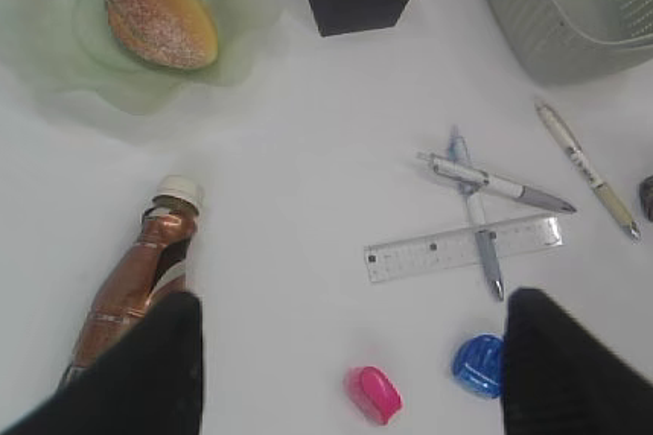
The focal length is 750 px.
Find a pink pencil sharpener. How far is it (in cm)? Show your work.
Location: (372, 391)
Edges: (352, 369), (392, 414)
Size in the image = √((392 - 352)² + (414 - 369)²) = 60 px
Actual size ≈ 3.8 cm
Distance from the camera = focal length × actual size / size in the image = 750 × 3.8 / 60 = 47.5 cm
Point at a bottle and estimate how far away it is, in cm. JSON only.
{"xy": [151, 271], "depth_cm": 47.6}
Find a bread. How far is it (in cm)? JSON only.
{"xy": [159, 15], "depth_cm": 54.5}
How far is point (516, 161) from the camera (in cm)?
64.0
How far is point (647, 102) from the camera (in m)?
0.70
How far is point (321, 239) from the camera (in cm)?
56.9
